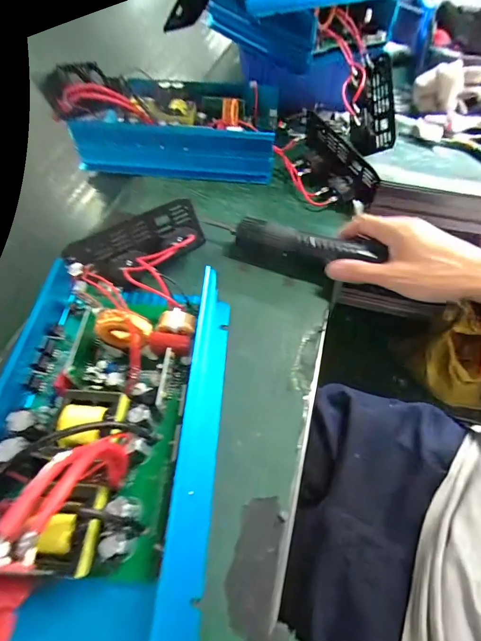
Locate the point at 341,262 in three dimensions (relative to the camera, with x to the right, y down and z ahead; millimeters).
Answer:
(97, -55, 318)

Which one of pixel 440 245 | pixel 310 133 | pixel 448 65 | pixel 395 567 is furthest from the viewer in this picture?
pixel 448 65

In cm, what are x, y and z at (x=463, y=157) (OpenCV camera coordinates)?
(30.9, -22.5, 46.1)

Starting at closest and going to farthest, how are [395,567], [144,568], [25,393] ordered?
[144,568] < [25,393] < [395,567]

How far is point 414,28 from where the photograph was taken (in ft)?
1.92

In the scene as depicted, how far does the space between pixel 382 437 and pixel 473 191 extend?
1.111ft

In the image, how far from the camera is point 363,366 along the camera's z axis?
1.07 metres

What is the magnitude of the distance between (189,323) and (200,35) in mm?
499

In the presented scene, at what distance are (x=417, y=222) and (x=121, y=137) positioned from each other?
14.07 inches

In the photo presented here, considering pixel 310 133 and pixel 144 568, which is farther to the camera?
pixel 310 133

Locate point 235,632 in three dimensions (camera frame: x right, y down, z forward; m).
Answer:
(-0.003, 0.192, 0.205)

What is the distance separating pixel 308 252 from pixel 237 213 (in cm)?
11.5

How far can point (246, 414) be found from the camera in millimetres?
279

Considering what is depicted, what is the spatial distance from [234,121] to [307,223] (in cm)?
16.5

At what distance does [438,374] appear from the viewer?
37.68 inches

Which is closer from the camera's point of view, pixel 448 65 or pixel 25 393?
pixel 25 393

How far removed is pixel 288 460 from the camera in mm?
260

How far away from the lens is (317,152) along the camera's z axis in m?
0.41

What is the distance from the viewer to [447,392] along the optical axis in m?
0.98

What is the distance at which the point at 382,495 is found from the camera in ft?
1.11

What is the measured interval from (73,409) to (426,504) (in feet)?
1.10

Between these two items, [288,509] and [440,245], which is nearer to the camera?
[288,509]

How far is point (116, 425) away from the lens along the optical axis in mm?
210
